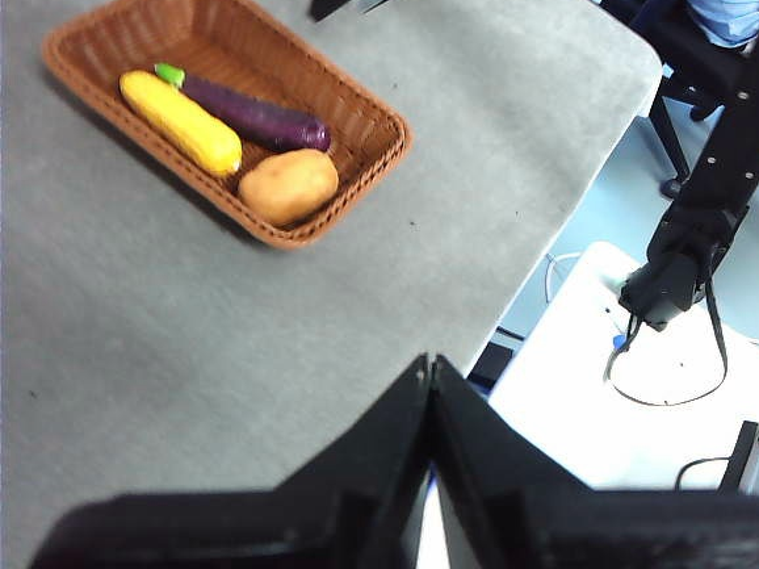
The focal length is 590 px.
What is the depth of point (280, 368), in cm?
49.8
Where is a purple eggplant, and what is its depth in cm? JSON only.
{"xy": [256, 116], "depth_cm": 57.6}
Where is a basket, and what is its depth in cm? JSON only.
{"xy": [296, 72], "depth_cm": 60.5}
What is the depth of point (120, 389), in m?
0.45
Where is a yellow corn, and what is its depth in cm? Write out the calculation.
Pixel: (180, 121)
Edges: (123, 76), (239, 166)
Apparent size = √((239 - 123)² + (166 - 76)²) = 147 px
Real size ≈ 13.5 cm
Depth = focal length × real size / apparent size = 590 × 13.5 / 147 = 54.2 cm
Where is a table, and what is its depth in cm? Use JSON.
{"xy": [158, 360], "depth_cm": 47.2}
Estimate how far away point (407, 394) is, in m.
0.11
